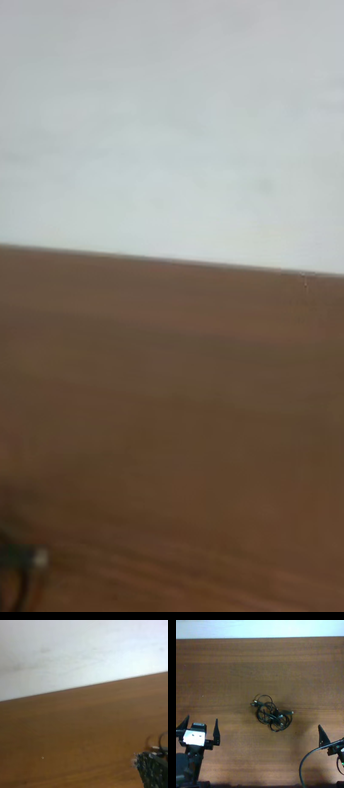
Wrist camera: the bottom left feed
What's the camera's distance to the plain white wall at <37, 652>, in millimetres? about 547 millimetres
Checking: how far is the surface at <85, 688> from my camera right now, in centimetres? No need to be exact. about 63 centimetres
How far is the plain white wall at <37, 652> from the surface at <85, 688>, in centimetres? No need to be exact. about 23 centimetres
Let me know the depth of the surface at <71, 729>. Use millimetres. about 431 millimetres
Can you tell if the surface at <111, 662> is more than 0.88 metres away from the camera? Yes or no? no
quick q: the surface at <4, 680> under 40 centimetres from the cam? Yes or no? no
